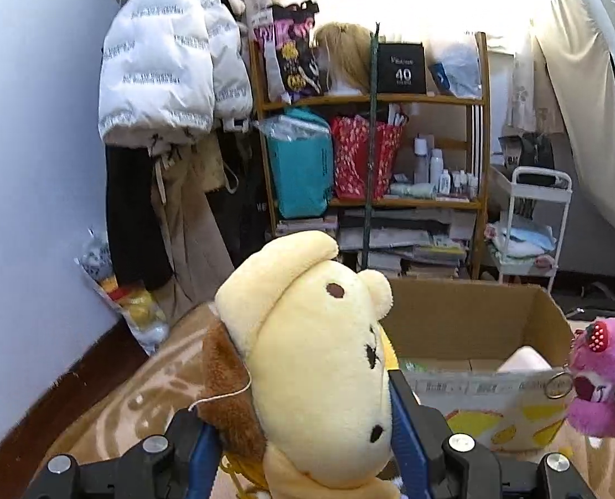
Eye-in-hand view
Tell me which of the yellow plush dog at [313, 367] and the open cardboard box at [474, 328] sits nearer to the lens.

The yellow plush dog.

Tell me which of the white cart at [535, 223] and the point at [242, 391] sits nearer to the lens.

The point at [242, 391].

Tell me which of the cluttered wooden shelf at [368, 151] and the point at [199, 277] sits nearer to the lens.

The cluttered wooden shelf at [368, 151].

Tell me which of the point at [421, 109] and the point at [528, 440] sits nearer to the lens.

The point at [528, 440].

